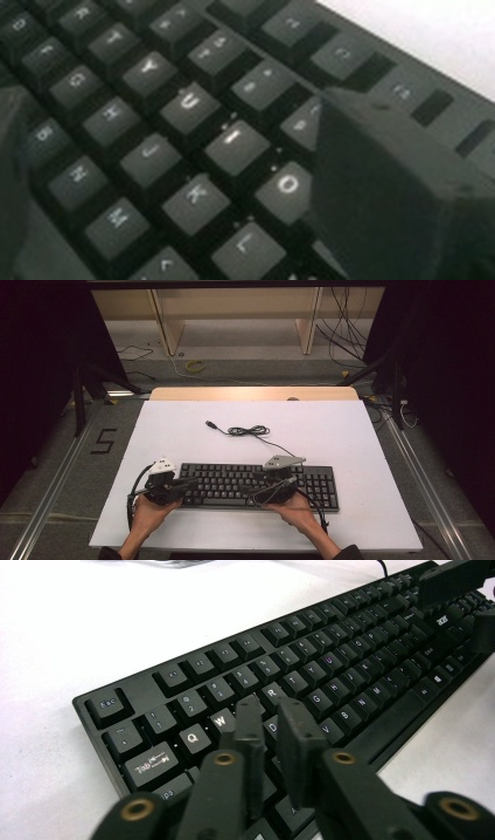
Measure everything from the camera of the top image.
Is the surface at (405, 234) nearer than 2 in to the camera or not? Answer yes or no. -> no
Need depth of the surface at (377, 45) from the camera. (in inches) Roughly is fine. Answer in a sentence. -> Measured from the camera, the surface at (377, 45) is 7 in away.
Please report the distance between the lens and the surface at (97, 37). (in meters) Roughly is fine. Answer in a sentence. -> In camera coordinates, the surface at (97, 37) has a depth of 0.19 m.
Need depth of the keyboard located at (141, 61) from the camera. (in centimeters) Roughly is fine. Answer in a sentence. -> The camera is separated from the keyboard located at (141, 61) by 18 cm.
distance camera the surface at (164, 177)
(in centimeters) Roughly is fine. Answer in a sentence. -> Measured from the camera, the surface at (164, 177) is 16 cm away.
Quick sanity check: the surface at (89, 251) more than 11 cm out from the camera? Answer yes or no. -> yes
